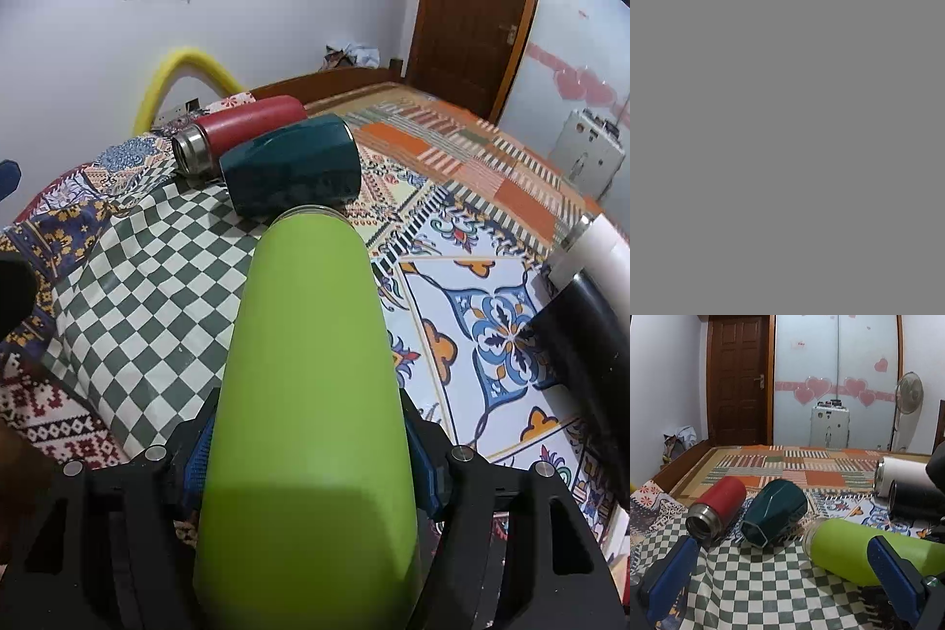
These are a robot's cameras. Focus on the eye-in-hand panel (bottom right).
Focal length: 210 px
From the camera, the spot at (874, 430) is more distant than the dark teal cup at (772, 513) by 199.3 cm.
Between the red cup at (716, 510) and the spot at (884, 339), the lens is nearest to the red cup at (716, 510).
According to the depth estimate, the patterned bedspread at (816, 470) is 104.6 cm from the camera.
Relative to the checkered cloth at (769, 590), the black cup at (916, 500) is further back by 10.4 cm.
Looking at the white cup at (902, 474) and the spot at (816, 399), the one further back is the spot at (816, 399).
